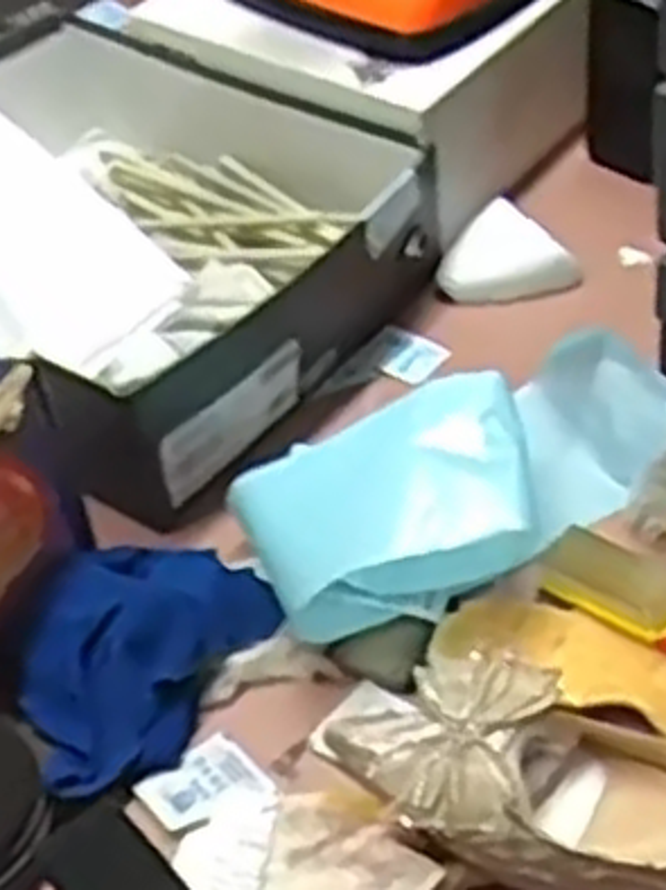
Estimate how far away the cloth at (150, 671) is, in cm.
67.7
